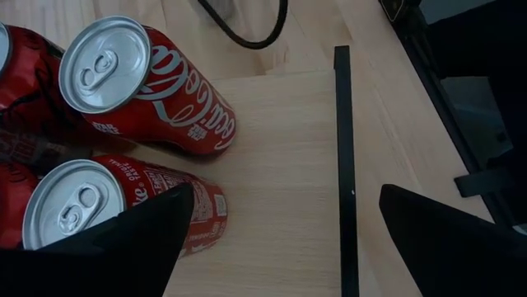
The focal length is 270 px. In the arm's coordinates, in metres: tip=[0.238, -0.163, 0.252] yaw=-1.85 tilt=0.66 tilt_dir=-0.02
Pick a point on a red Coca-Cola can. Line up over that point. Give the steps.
Red Coca-Cola can: pixel (140, 91)
Going straight down, the gripper lands at: (305, 213)
Error right in the image ≈ -0.069 m
Error up in the image ≈ 0.049 m
Image right, in the arm's axes = (cos(yaw), sin(yaw)) = (cos(-1.85), sin(-1.85)) = (-0.276, -0.961)
Image up, in the arm's axes = (-sin(yaw), cos(yaw)) = (0.961, -0.276)
Move = error right × image right + error up × image up = -0.069 × (-0.276, -0.961) + 0.049 × (0.961, -0.276) = (0.066, 0.053) m
Goal = tip + move = (0.238, -0.163) + (0.066, 0.053) = (0.304, -0.110) m
Distance to move = √(0.066² + 0.053²) = 0.085 m
Already lined up (within 0.02 m)? 0.085 ≥ 0.02, so no
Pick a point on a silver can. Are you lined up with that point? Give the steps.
Silver can: pixel (77, 197)
Going straight down, the gripper lands at: (305, 213)
Error right in the image ≈ -0.094 m
Error up in the image ≈ 0.000 m
Image right, in the arm's axes = (cos(yaw), sin(yaw)) = (cos(-1.85), sin(-1.85)) = (-0.276, -0.961)
Image up, in the arm's axes = (-sin(yaw), cos(yaw)) = (0.961, -0.276)
Move = error right × image right + error up × image up = -0.094 × (-0.276, -0.961) + 0.000 × (0.961, -0.276) = (0.026, 0.090) m
Goal = tip + move = (0.238, -0.163) + (0.026, 0.090) = (0.264, -0.073) m
Distance to move = √(0.026² + 0.090²) = 0.094 m
Lined up (within 0.02 m)? 0.094 ≥ 0.02, so no
